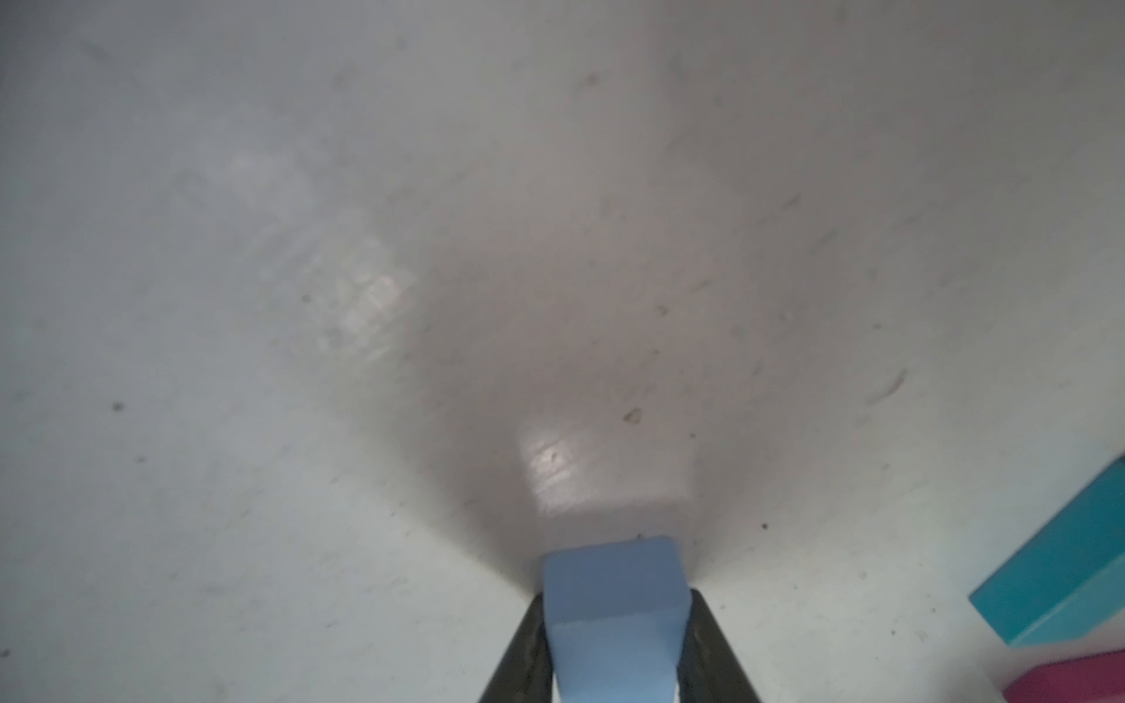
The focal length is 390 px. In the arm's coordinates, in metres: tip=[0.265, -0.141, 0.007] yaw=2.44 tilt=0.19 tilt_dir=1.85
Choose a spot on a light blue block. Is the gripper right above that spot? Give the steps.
Light blue block: at (603, 577)
Going straight down, the gripper lands at: (586, 590)
Offset right in the image ≈ 0.002 m
Offset up in the image ≈ 0.019 m
Image right, in the arm's axes = (cos(yaw), sin(yaw)) = (cos(2.44), sin(2.44)) = (-0.764, 0.645)
Image up, in the arm's axes = (-sin(yaw), cos(yaw)) = (-0.645, -0.764)
Move = offset right · image right + offset up · image up = 0.002 · (-0.764, 0.645) + 0.019 · (-0.645, -0.764) = (-0.014, -0.013) m
Target = tip + move = (0.265, -0.141) + (-0.014, -0.013) = (0.251, -0.154) m
Length of the move = √((-0.014)² + (-0.013)²) = 0.019 m
Lined up (within 0.02 m)? 0.019 < 0.02, so yes
